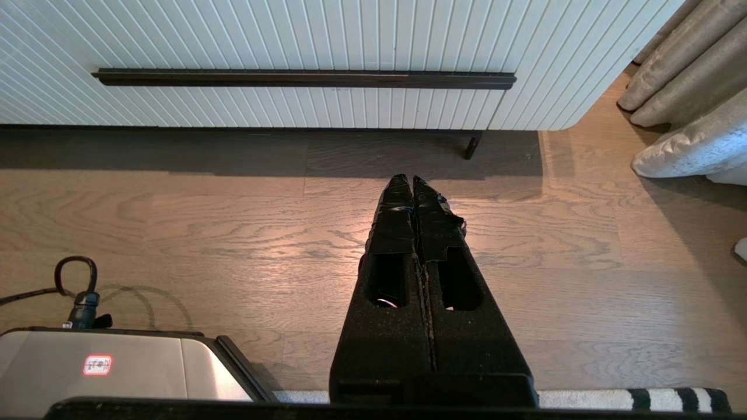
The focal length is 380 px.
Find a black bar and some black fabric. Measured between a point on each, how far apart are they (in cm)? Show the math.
Black bar: at (112, 76), depth ≈ 52.3 cm
Black fabric: at (688, 397), depth ≈ 60.9 cm
Gap in the image plane ≈ 101.0 cm
Depth gap = 60.9 - 52.3 = 8.6 cm
Straight-line distance = sqrt(gap in the image plane^2 + depth gap^2) = sqrt(101.0^2 + 8.6^2) = 101.4 cm
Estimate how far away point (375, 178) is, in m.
0.766
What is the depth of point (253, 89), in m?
0.568
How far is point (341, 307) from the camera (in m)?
0.683
